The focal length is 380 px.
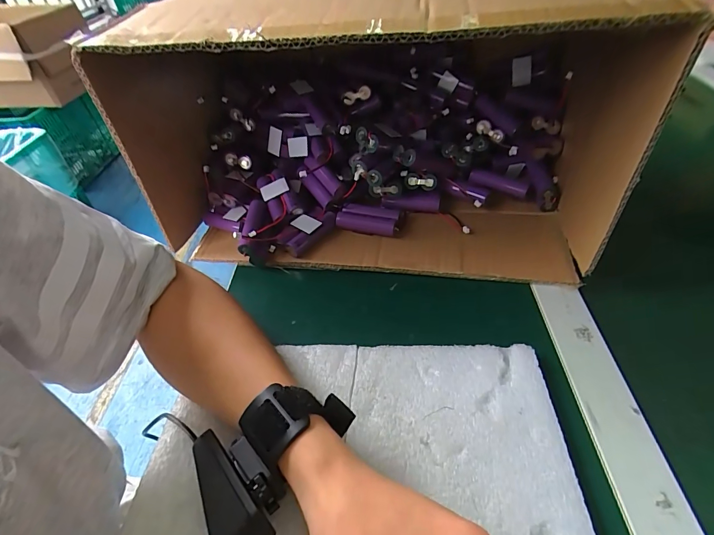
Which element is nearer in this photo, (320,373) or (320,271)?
(320,373)

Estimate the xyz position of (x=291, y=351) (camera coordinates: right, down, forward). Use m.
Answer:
(-0.055, 0.070, 0.315)

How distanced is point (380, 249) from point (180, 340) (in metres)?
0.21

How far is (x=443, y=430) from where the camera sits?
26.0cm

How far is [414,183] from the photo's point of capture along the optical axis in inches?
16.48

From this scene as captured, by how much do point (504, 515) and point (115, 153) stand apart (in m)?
2.44

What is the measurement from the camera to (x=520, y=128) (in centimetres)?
41.3

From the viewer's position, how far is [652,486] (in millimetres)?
237

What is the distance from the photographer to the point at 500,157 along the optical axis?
444 millimetres

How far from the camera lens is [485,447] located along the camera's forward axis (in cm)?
24.9

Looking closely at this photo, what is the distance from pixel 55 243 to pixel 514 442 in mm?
312

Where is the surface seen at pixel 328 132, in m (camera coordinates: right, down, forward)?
(-0.031, -0.148, 0.411)

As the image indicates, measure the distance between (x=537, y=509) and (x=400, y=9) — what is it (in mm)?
312

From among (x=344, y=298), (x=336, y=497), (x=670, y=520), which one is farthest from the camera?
(x=344, y=298)

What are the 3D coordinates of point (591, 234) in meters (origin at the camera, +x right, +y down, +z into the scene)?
(0.227, -0.032, 0.363)

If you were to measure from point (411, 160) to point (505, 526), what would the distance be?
317 millimetres

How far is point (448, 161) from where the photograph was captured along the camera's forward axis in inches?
17.00

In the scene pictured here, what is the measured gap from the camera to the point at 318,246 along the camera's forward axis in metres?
0.40

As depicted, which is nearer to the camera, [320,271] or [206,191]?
[320,271]

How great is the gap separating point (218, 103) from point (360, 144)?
183 mm

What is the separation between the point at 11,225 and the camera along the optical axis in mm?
200

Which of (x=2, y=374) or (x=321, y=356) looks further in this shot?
(x=321, y=356)

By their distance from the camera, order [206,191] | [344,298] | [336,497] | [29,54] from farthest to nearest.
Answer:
[29,54], [206,191], [344,298], [336,497]
